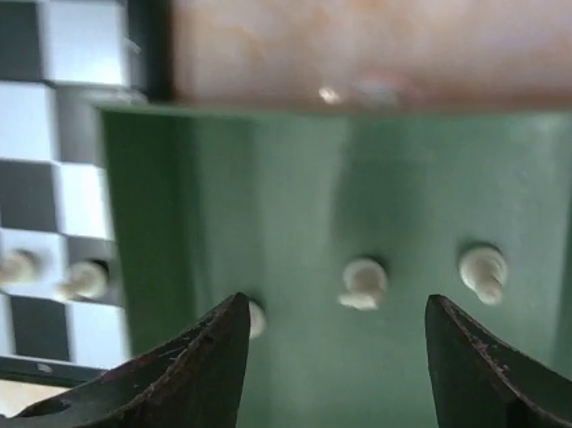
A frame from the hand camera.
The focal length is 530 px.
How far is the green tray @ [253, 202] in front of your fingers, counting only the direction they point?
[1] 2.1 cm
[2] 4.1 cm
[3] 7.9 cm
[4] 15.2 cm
[3] 7.9 cm
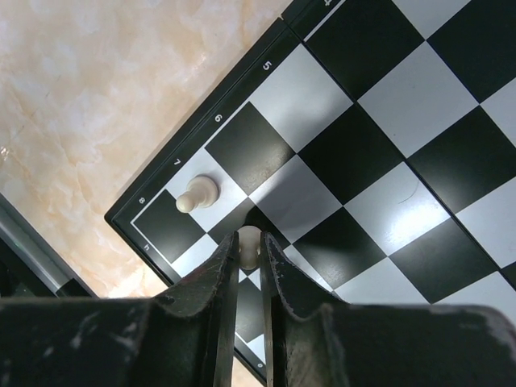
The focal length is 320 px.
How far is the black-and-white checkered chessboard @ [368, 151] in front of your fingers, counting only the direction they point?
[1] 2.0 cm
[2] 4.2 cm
[1] 2.0 cm
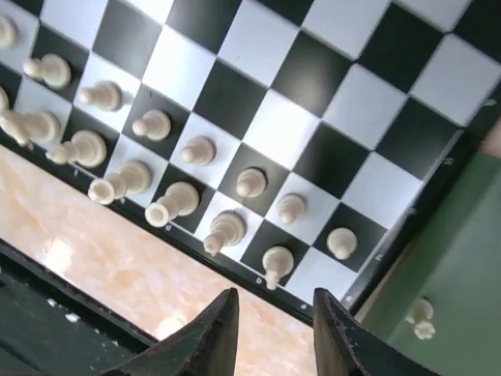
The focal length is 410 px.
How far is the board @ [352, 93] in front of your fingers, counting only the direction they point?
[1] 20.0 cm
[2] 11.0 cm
[2] 11.0 cm
